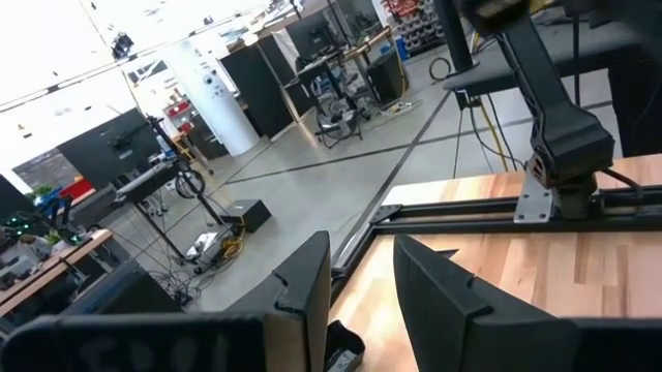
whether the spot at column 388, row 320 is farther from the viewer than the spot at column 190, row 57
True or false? False
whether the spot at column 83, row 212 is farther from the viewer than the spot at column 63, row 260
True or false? True
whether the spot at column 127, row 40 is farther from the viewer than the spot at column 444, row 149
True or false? True
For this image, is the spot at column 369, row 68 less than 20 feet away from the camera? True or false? True
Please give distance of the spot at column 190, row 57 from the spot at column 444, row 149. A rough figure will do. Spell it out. Thirteen feet
